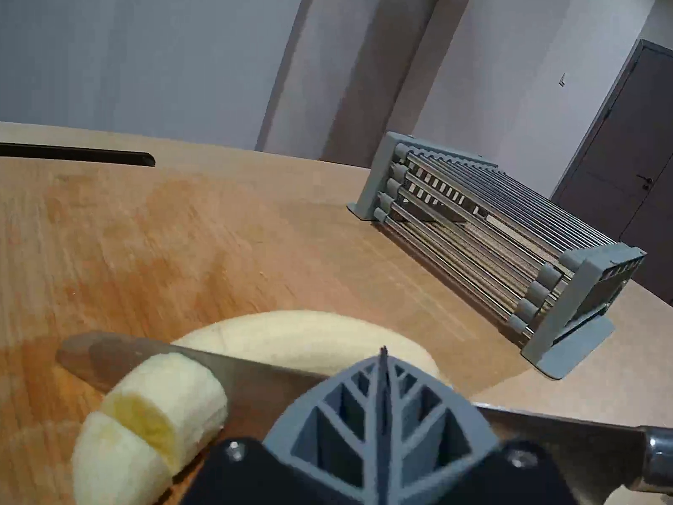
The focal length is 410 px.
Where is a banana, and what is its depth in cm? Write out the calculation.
Location: (168, 401)
Opposite edges: (141, 437), (204, 366)
Span in pixels = √((204 - 141)² + (437 - 366)²) = 95 px
Actual span ≈ 2.8 cm
Distance from the camera = focal length × actual span / span in pixels = 410 × 2.8 / 95 = 12.1 cm
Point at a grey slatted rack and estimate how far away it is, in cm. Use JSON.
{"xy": [530, 262], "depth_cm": 31.4}
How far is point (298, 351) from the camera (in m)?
0.15
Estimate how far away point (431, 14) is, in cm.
190.6
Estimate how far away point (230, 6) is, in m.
1.17
